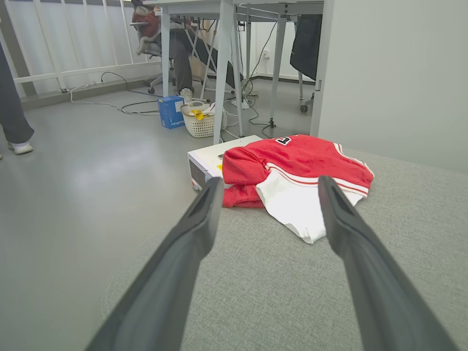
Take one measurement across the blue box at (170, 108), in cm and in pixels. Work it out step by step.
Real size ≈ 19.0 cm
Opposite edges: (170, 96), (172, 128)
Size in the image = √((172 − 170)² + (128 − 96)²) = 32 px
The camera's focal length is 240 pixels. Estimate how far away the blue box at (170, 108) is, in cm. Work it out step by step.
Depth = focal length × real size ÷ size in the image = 240 × 19.0 ÷ 32 = 142.5 cm
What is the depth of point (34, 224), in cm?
76.0
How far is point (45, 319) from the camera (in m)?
0.503
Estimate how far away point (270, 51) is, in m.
2.700
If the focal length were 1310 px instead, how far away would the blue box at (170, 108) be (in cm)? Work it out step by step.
Depth = focal length × real size ÷ size in the image = 1310 × 19.0 ÷ 32 = 777.8 cm
